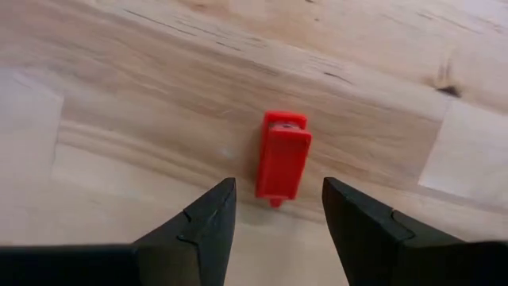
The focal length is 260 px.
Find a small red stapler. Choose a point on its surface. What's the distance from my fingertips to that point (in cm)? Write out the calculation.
Where the fingertips would meet: at (284, 186), depth ≈ 10.9 cm
Small red stapler: at (282, 155), depth ≈ 11.3 cm
Ahead = object depth - fingertip depth = 11.3 - 10.9 = 0.4 cm
Right of the fingertips ≈ -0.1 cm
Down from the fingertips ≈ -1.3 cm
Distance = √(ahead² + right² + down²) = √(0.4² + (-0.1)² + (-1.3)²) = 1.4 cm
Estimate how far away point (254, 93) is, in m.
0.121
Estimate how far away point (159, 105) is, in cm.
11.8
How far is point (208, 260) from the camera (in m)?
0.066
